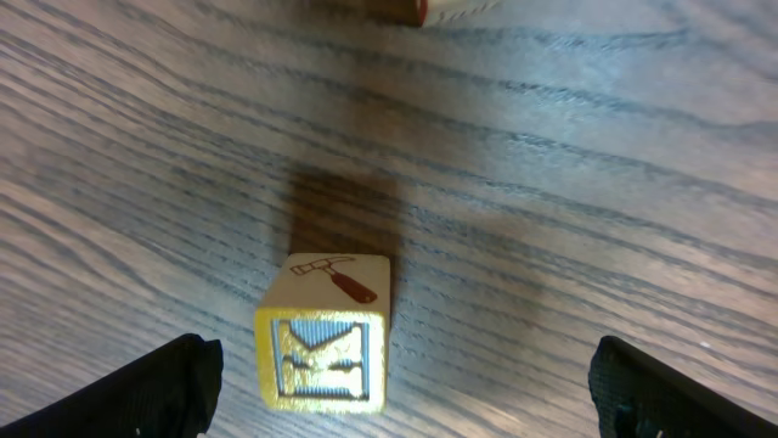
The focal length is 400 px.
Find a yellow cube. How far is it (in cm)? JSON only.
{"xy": [322, 312], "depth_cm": 8.8}
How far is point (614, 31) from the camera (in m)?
0.10
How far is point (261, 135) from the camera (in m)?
0.11
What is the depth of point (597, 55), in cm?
9.7
